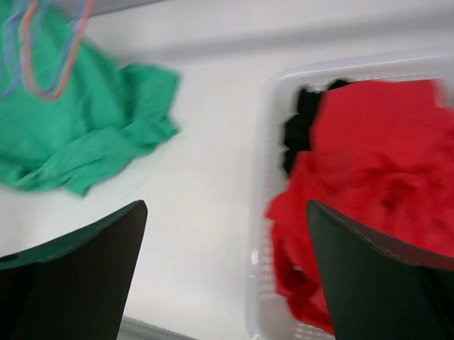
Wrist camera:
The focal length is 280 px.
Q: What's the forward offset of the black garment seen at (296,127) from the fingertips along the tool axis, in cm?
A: Around 20.0 cm to go.
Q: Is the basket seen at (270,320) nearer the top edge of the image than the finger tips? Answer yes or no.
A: No.
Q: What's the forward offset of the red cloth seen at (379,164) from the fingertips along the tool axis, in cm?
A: Around 9.9 cm to go.
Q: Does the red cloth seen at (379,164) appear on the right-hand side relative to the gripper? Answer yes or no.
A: yes
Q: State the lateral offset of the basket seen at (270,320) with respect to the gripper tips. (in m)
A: 0.050 m to the right to line up with the basket seen at (270,320).
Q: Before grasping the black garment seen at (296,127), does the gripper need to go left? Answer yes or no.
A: no
